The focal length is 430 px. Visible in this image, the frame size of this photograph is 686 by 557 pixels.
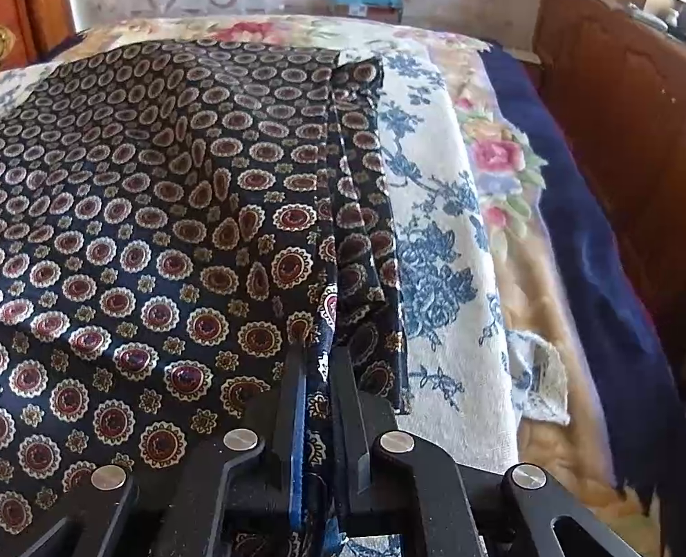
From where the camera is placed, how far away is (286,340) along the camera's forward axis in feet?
0.464

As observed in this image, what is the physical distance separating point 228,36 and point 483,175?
0.866 m

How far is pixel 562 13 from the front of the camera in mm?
1419

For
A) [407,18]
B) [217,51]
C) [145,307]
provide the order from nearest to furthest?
[145,307] < [217,51] < [407,18]

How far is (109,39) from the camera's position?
40.43 inches

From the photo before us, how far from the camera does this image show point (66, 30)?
1652 mm

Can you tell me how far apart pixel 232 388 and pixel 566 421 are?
0.395 m

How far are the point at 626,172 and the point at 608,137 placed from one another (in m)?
0.174

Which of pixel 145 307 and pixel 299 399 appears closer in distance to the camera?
pixel 299 399

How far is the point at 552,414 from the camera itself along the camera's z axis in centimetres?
39.5

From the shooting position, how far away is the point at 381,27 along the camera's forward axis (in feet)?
3.907

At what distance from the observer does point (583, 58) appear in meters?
1.314

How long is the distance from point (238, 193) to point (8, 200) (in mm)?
145

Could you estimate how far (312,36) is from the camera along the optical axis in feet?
3.582

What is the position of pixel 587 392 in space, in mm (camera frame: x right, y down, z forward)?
(274, 131, 409)

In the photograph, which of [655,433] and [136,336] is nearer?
[136,336]

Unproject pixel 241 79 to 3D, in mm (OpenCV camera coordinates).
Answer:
(-62, -124, 238)

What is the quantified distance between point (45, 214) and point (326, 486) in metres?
0.189

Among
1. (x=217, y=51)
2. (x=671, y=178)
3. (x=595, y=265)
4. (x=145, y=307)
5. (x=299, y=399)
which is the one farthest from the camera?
(x=671, y=178)

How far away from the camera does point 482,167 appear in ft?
2.322

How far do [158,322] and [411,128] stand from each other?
0.655 feet

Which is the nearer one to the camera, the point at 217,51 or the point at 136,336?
the point at 136,336

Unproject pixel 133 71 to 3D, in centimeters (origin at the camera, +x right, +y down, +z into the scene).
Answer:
(-15.1, -14.9, 25.5)
